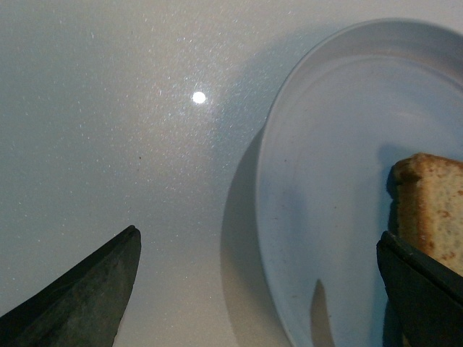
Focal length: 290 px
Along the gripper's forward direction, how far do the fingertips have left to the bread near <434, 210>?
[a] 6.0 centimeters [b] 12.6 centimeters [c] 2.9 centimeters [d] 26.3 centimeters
[c] 2.9 centimeters

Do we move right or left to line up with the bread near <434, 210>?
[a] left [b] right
[b] right

